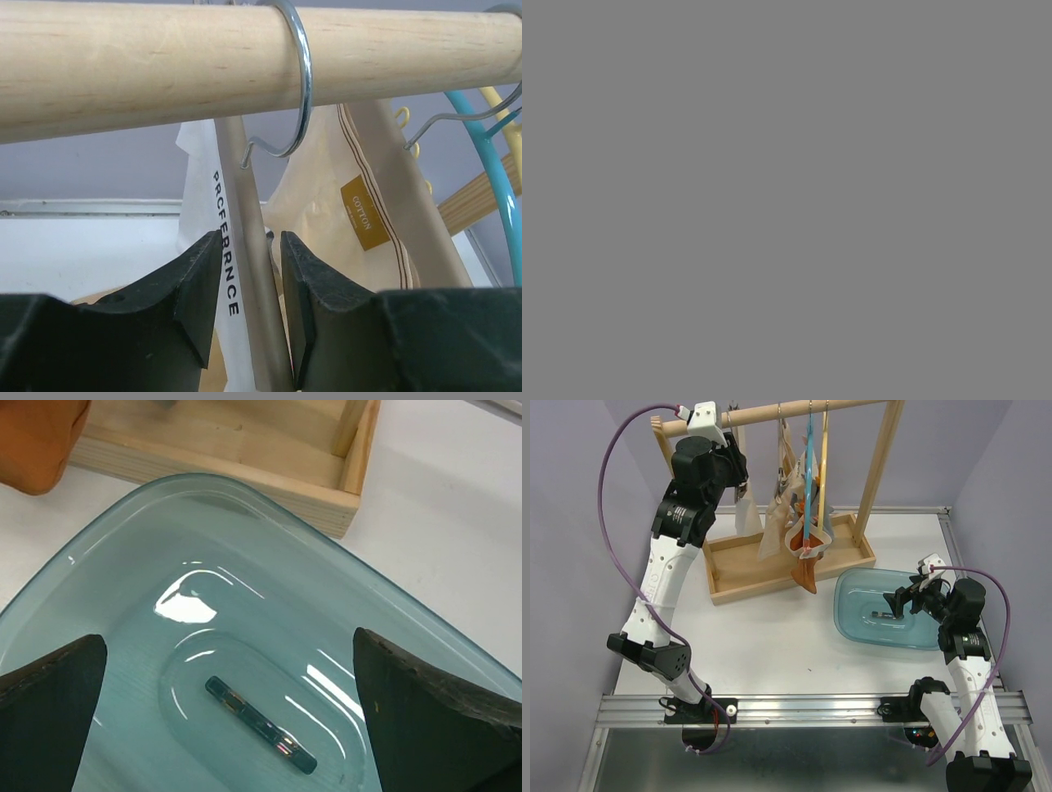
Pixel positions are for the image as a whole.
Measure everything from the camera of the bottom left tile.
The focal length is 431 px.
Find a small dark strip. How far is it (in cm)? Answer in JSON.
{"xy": [261, 726], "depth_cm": 32.9}
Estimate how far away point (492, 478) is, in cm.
46.4
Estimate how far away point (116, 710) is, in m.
0.34
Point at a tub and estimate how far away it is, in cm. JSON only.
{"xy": [219, 528], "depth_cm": 37.4}
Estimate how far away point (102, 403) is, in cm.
46.8
